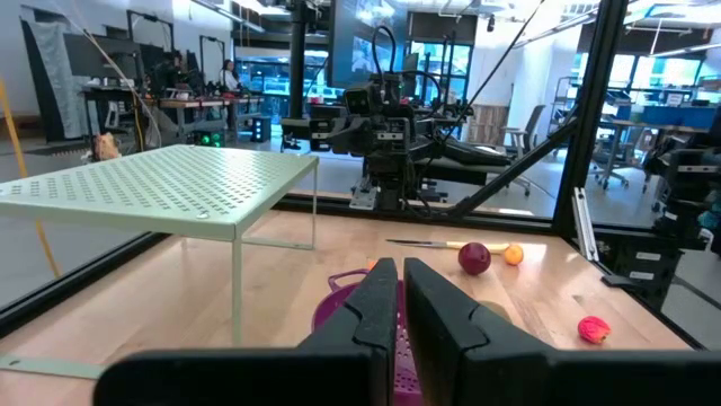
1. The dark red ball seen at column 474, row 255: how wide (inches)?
1.8 inches
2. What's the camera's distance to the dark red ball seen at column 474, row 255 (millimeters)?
543 millimeters
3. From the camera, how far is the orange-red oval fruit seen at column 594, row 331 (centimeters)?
40.6 centimeters
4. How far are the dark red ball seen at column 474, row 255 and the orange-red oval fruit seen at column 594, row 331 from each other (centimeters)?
17.9 centimeters
